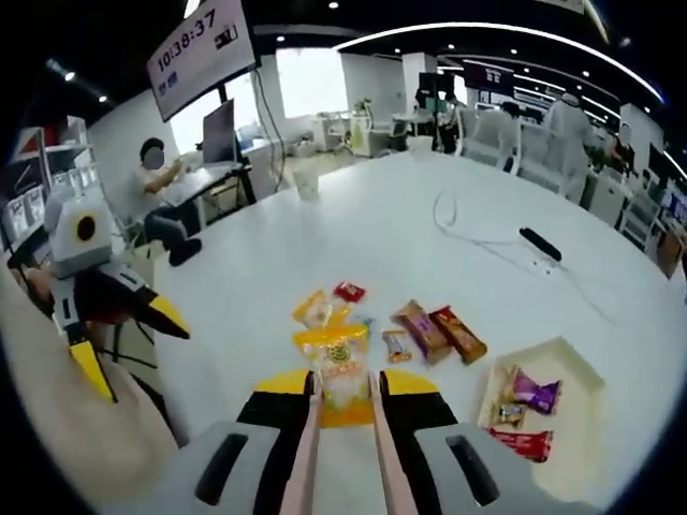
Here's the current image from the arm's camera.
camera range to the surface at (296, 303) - 0.321 metres
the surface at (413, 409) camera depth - 0.068 metres
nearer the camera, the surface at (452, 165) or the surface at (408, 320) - the surface at (408, 320)
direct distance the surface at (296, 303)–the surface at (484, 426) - 0.289 metres
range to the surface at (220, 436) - 0.047 metres
